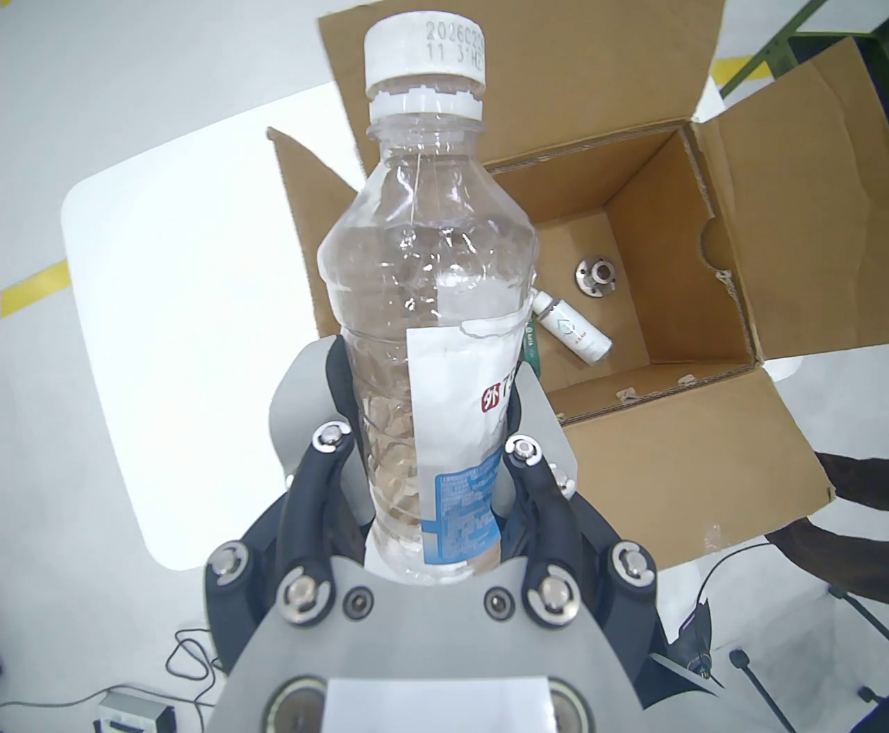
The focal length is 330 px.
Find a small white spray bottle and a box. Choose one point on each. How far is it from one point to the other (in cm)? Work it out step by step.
Small white spray bottle: pixel (573, 334), depth ≈ 41.6 cm
Box: pixel (694, 334), depth ≈ 33.9 cm
Offset across the image ≈ 9.9 cm
Depth offset = 41.6 - 33.9 = 7.7 cm
Distance = sqrt(offset across the image^2 + depth offset^2) = sqrt(9.9^2 + 7.7^2) = 12.5 cm
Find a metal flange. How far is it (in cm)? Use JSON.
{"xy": [596, 275], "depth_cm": 42.7}
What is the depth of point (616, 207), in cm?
41.3
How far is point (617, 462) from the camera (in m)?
0.259
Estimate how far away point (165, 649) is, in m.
1.018
